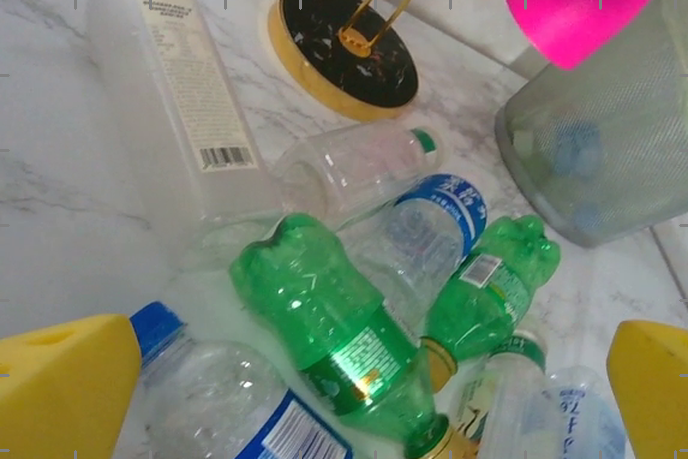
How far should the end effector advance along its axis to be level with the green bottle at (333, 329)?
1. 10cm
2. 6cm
1. 10cm

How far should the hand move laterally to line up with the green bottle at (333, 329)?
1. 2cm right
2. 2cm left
2. 2cm left

